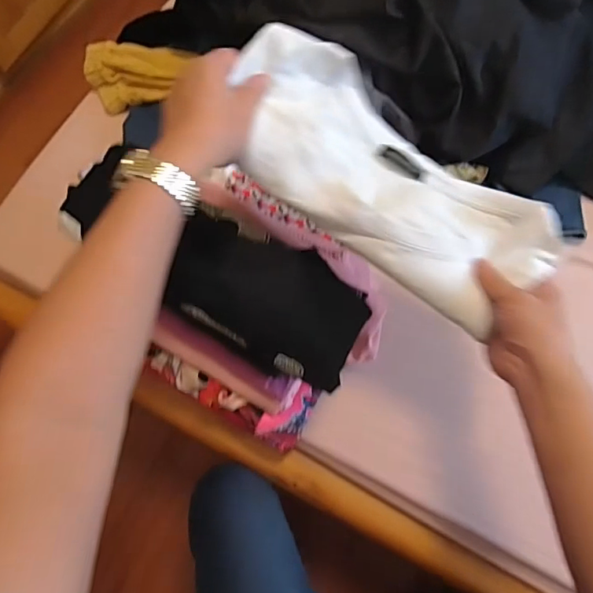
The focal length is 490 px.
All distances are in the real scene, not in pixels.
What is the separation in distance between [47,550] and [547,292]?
457 millimetres

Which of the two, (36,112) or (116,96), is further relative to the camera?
(36,112)

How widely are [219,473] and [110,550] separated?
1.805 feet

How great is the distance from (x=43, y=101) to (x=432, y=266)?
55.37 inches

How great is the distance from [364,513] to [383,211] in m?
0.413

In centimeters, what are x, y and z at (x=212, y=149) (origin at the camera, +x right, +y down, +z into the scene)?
(-7.4, -13.0, 43.5)

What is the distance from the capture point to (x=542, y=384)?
16.70 inches

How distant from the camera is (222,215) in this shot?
0.596m

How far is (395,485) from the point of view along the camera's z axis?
0.660m

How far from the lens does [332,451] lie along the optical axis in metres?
0.680

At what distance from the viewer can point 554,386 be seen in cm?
41.7

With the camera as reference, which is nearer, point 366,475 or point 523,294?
point 523,294

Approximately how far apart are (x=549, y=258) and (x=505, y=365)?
0.120m

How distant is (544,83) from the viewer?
658mm

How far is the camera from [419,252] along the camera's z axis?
48.3 centimetres

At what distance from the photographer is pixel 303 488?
2.198ft

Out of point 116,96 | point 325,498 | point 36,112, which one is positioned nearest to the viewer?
point 325,498

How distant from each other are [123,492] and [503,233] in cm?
95.8

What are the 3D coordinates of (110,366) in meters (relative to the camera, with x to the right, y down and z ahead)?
(-0.128, 0.048, 0.337)

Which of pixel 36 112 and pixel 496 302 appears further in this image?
pixel 36 112

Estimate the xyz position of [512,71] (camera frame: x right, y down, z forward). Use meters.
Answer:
(0.281, -0.294, 0.640)

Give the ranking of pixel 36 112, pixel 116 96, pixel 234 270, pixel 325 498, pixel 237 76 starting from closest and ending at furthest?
pixel 237 76
pixel 234 270
pixel 325 498
pixel 116 96
pixel 36 112

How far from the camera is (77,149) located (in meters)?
0.827
